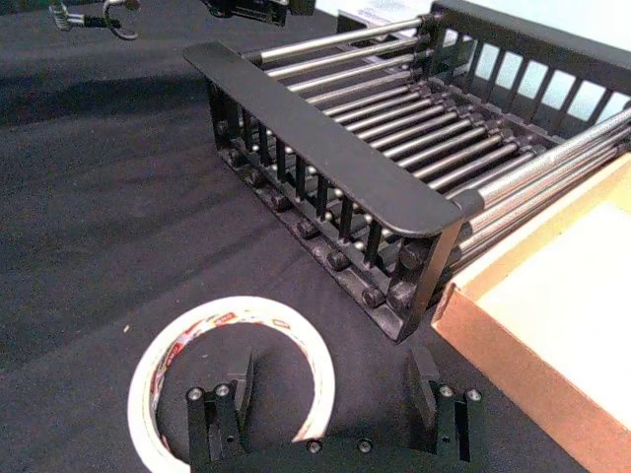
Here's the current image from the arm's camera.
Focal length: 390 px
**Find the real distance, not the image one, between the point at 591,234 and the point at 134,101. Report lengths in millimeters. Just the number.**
415

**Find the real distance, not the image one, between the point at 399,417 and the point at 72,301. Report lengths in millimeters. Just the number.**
186

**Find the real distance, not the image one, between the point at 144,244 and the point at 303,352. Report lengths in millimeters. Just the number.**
128

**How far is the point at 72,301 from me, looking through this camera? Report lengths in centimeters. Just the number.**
21.6

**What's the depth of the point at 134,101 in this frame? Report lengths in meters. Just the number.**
0.386

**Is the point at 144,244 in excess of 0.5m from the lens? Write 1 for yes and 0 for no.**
0

